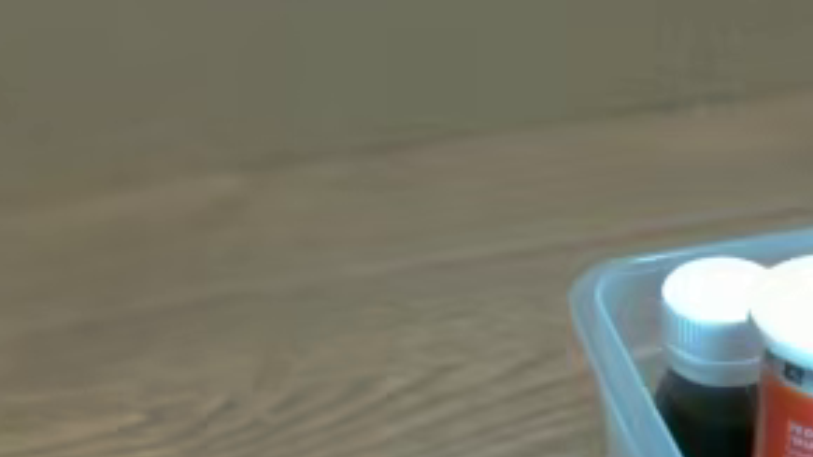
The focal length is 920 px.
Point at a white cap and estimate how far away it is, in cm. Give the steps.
Location: (707, 332)
Opposite edges: (713, 259), (713, 385)
Span in pixels = 385 - 259 = 126 px
Actual span ≈ 3.2 cm
Distance from the camera = focal length × actual span / span in pixels = 920 × 3.2 / 126 = 23.4 cm
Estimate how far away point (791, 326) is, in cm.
17.2
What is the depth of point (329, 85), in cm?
58.6
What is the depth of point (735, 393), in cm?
22.2
